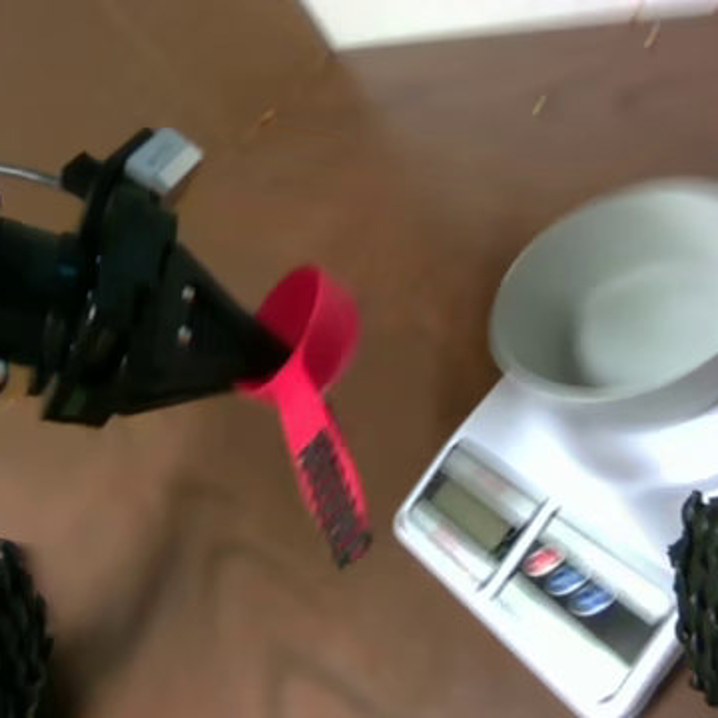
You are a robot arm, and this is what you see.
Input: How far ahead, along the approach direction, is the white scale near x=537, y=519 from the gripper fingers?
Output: About 0.179 m.
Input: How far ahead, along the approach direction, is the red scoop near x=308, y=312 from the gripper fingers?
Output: About 0.194 m.
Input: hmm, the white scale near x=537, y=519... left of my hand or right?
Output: Right!
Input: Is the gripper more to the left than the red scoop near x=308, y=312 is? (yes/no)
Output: No
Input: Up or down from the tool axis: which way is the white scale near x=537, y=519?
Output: Down.
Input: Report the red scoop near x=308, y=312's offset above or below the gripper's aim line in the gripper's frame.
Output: 0.029 m down.
